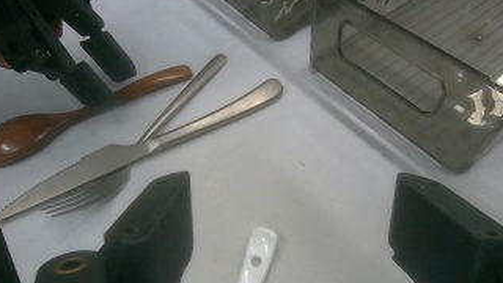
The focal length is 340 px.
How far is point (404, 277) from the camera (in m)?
0.196
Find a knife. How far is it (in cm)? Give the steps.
Position in the image: (113, 156)
Edge pixels: (15, 200), (280, 85)
Size in pixels = sqrt((280 - 15)**2 + (200 - 85)**2) = 289 px
True size ~ 21.4 cm
Distance from the camera = focal length * true size / size in pixels = 340 * 21.4 / 289 = 25.2 cm
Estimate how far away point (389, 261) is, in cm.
20.2
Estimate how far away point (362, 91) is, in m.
0.253
